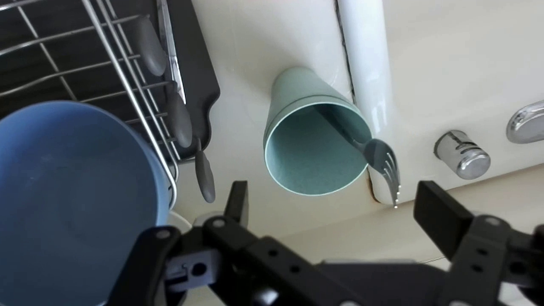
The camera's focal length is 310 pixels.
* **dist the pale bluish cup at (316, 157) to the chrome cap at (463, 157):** 19.7 cm
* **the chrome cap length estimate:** 6.7 cm
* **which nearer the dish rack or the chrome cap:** the dish rack
